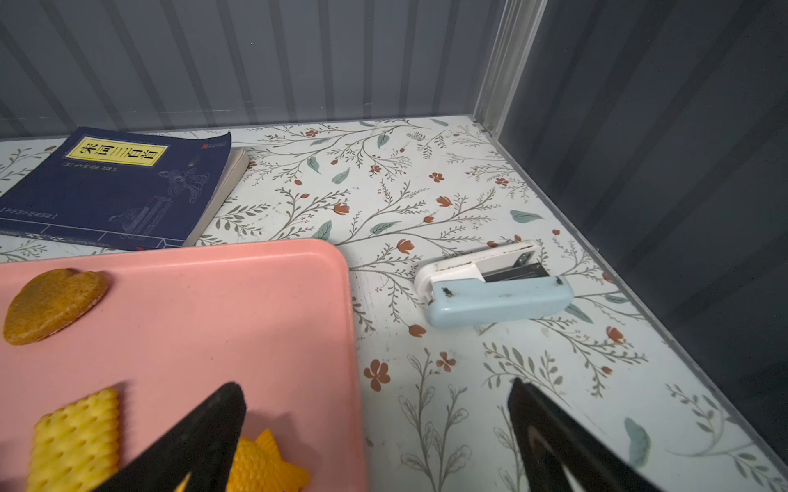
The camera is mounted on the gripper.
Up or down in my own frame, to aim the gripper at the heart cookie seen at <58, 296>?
down
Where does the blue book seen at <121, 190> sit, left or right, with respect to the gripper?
left
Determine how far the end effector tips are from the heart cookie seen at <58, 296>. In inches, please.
9.0 in
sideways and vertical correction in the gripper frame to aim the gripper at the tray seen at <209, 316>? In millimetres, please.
118 mm left and 38 mm down
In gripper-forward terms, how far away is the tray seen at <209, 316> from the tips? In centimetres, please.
8.3 cm
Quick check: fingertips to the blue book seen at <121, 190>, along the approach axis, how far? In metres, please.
0.180 m
